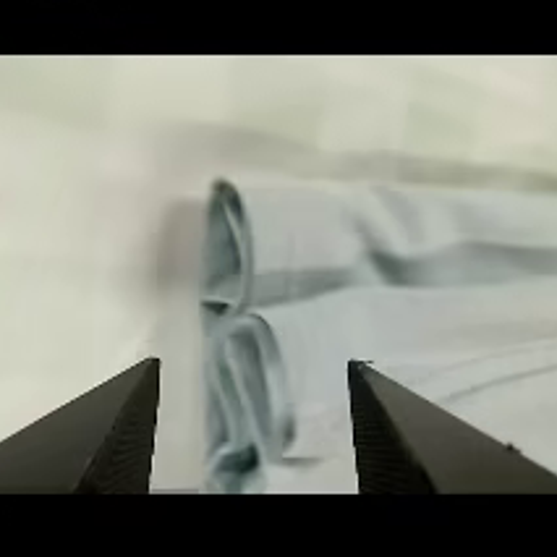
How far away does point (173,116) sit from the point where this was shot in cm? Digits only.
20.5
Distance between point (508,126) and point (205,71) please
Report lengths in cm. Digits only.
14.7
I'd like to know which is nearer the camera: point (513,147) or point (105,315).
point (105,315)
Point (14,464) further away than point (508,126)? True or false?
false
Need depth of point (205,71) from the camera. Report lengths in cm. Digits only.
20.7
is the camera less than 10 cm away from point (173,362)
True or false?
false
